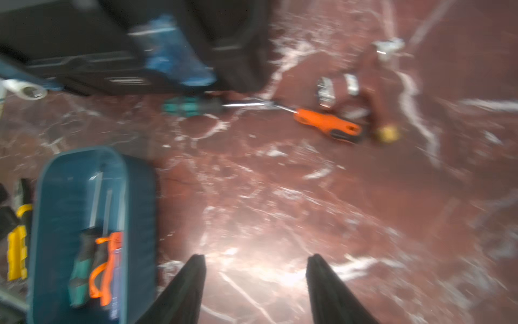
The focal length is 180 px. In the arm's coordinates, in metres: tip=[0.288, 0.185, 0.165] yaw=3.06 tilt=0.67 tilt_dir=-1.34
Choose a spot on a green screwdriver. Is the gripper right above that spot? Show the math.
Green screwdriver: at (78, 284)
Spot straight below the gripper: (282, 221)
Error right in the image ≈ -0.306 m
Error up in the image ≈ -0.094 m
Image right, in the arm's axes = (cos(yaw), sin(yaw)) = (cos(3.06), sin(3.06)) = (-0.997, 0.082)
Image up, in the arm's axes = (-sin(yaw), cos(yaw)) = (-0.082, -0.997)
Move = error right × image right + error up × image up = -0.306 × (-0.997, 0.082) + (-0.094) × (-0.082, -0.997) = (0.313, 0.069) m
Goal = tip + move = (0.288, 0.185) + (0.313, 0.069) = (0.601, 0.254) m
Length of the move = √(0.313² + 0.069²) = 0.321 m
Lined up (within 0.02 m)? 0.321 ≥ 0.02, so no
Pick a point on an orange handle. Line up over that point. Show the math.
Orange handle: at (116, 236)
Spot straight below the gripper: (282, 221)
Error right in the image ≈ -0.253 m
Error up in the image ≈ -0.029 m
Image right, in the arm's axes = (cos(yaw), sin(yaw)) = (cos(3.06), sin(3.06)) = (-0.997, 0.082)
Image up, in the arm's axes = (-sin(yaw), cos(yaw)) = (-0.082, -0.997)
Move = error right × image right + error up × image up = -0.253 × (-0.997, 0.082) + (-0.029) × (-0.082, -0.997) = (0.255, 0.008) m
Goal = tip + move = (0.288, 0.185) + (0.255, 0.008) = (0.543, 0.193) m
Length of the move = √(0.255² + 0.008²) = 0.255 m
Lined up before moving (within 0.02 m)? 0.255 ≥ 0.02, so no
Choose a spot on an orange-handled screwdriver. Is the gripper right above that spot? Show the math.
Orange-handled screwdriver: at (340, 130)
Spot straight below the gripper: (282, 221)
Error right in the image ≈ 0.072 m
Error up in the image ≈ 0.102 m
Image right, in the arm's axes = (cos(yaw), sin(yaw)) = (cos(3.06), sin(3.06)) = (-0.997, 0.082)
Image up, in the arm's axes = (-sin(yaw), cos(yaw)) = (-0.082, -0.997)
Move = error right × image right + error up × image up = 0.072 × (-0.997, 0.082) + 0.102 × (-0.082, -0.997) = (-0.080, -0.096) m
Goal = tip + move = (0.288, 0.185) + (-0.080, -0.096) = (0.208, 0.089) m
Length of the move = √((-0.080)² + (-0.096)²) = 0.125 m
Lined up (within 0.02 m)? 0.125 ≥ 0.02, so no
